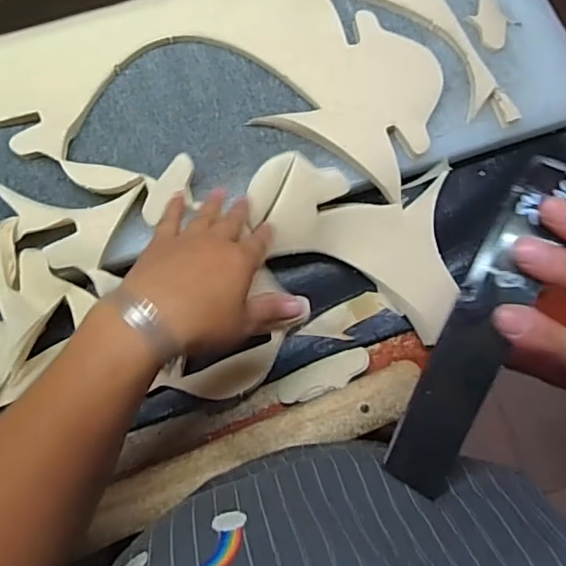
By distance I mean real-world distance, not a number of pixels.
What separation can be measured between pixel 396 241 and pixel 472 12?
27.1cm

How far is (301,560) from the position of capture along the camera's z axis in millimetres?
254

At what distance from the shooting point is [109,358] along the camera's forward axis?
299mm

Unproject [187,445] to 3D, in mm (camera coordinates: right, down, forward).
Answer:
(-82, 135, 474)

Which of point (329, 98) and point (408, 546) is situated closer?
point (408, 546)

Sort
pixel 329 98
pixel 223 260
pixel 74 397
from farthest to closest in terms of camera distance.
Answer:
pixel 329 98, pixel 223 260, pixel 74 397

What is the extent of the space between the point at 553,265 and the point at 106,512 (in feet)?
1.181

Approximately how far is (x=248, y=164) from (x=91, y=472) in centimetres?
30.4

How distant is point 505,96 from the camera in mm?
518

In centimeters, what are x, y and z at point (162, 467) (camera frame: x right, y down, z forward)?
(-9.7, 14.5, 44.7)

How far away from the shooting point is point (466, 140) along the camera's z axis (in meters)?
0.521

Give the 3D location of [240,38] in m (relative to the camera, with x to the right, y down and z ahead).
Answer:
(-0.044, -0.255, 0.522)

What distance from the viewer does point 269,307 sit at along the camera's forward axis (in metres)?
0.382

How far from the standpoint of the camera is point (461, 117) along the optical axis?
526mm

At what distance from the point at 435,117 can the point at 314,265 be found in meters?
0.195

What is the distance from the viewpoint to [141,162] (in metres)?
0.497

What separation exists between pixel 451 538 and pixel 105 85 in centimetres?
46.4

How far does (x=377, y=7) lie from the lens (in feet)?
1.786

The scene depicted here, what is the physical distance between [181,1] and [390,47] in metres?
0.223

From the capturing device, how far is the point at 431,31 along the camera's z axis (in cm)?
54.0

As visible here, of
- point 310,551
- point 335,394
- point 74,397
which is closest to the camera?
point 310,551

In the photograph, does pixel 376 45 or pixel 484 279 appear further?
pixel 376 45
